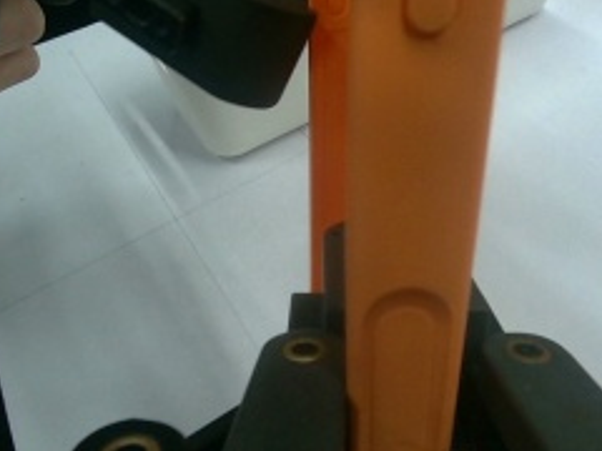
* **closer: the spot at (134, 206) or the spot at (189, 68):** The spot at (189, 68).
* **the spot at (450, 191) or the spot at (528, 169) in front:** The spot at (450, 191).
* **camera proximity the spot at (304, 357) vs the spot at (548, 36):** The spot at (304, 357).
